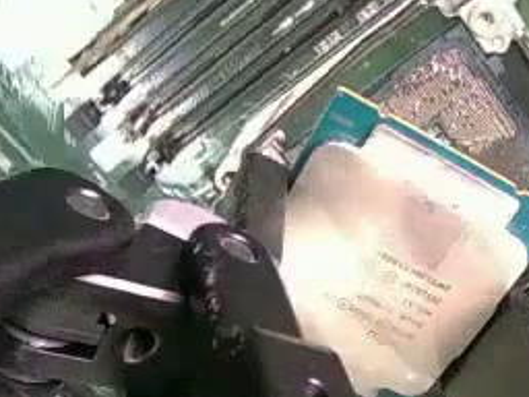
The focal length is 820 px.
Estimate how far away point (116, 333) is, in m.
0.109
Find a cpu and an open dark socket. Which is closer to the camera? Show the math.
Cpu: at (397, 273), depth ~ 14.3 cm
Open dark socket: at (484, 94), depth ~ 22.0 cm
Depths: 14.3 < 22.0
Closer to the camera: cpu
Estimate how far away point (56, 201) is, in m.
0.102
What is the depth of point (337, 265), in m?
0.141
